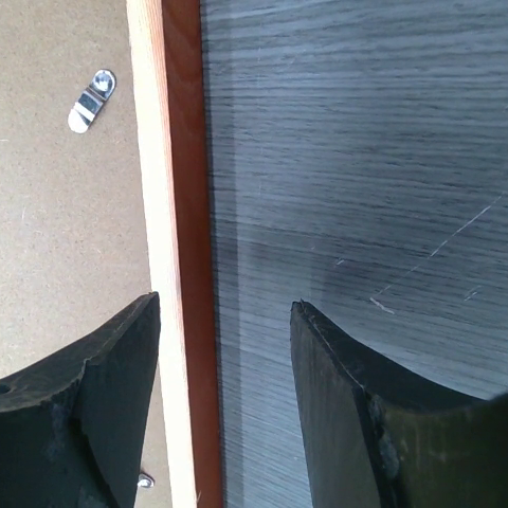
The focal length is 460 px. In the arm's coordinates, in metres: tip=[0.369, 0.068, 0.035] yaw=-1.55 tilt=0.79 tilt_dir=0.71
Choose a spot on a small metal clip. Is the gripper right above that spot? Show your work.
Small metal clip: pixel (93, 101)
Going straight down, the gripper lands at: (256, 285)
Gap right in the image: about -0.068 m
Gap up in the image: about 0.065 m
Image right, in the arm's axes = (cos(yaw), sin(yaw)) = (cos(-1.55), sin(-1.55)) = (0.021, -1.000)
Image up, in the arm's axes = (-sin(yaw), cos(yaw)) = (1.000, 0.021)
Move = gap right * image right + gap up * image up = -0.068 * (0.021, -1.000) + 0.065 * (1.000, 0.021) = (0.064, 0.069) m
Goal = tip + move = (0.369, 0.068) + (0.064, 0.069) = (0.433, 0.137) m
Length of the move = sqrt(0.064^2 + 0.069^2) = 0.094 m
Lined up (within 0.02 m)? 0.094 >= 0.02, so no
